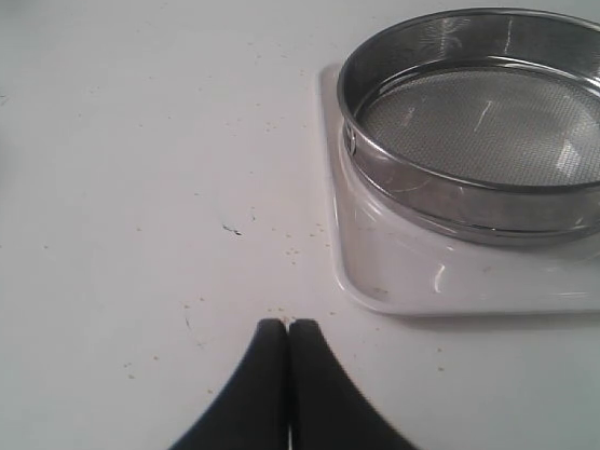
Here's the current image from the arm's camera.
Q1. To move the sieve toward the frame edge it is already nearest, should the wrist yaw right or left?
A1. left

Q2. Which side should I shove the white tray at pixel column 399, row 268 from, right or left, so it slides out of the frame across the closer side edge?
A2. left

